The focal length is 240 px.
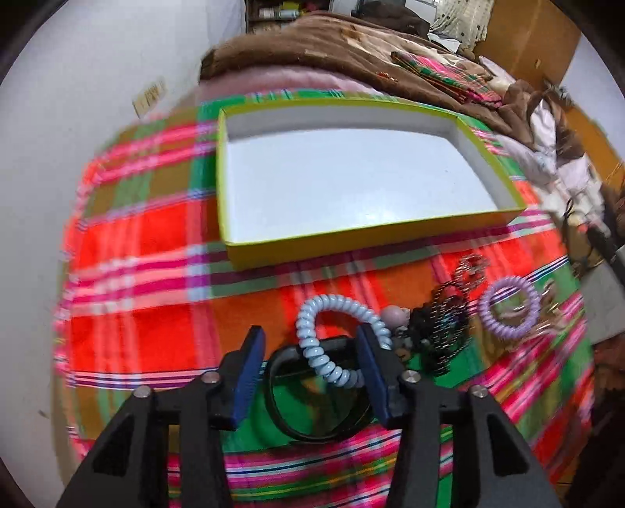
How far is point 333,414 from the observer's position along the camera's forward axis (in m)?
0.119

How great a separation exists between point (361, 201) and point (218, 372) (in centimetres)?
15.2

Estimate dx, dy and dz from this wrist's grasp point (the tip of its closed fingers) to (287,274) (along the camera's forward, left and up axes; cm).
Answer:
(1.9, 1.3, 3.1)

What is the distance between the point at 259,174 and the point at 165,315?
12.7 cm

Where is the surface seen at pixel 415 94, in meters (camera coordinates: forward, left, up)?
(0.351, -0.213, 0.347)

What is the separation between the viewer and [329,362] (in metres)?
0.112

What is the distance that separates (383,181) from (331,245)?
92 millimetres

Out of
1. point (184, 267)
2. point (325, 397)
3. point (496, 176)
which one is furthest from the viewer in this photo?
point (496, 176)

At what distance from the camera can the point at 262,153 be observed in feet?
0.631

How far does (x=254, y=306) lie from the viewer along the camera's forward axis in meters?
0.140

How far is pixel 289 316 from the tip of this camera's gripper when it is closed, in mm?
16

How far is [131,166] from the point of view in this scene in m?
0.180

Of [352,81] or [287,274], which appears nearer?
[287,274]

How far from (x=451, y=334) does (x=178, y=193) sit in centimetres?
22.9

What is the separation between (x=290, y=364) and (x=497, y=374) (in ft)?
0.516

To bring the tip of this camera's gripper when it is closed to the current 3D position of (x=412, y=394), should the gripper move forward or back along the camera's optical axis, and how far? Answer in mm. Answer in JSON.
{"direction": "back", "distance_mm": 62}

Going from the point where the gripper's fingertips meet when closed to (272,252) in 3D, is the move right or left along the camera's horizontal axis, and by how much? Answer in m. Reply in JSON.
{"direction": "left", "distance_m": 0.020}

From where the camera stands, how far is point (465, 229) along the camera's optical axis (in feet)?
0.575

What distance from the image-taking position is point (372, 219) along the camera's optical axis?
17.1 centimetres

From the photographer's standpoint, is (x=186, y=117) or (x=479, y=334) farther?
(x=186, y=117)

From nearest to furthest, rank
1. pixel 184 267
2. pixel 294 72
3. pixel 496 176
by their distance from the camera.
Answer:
pixel 184 267 → pixel 496 176 → pixel 294 72

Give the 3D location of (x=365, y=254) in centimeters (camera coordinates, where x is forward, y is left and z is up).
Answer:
(16.0, -3.8, 0.9)

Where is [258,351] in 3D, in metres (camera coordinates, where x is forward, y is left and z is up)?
(0.105, 0.023, -0.038)

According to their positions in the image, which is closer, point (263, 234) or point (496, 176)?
point (263, 234)

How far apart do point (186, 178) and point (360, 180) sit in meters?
0.149

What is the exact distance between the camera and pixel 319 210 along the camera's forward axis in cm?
17.1

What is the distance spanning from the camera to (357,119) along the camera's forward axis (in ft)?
0.709
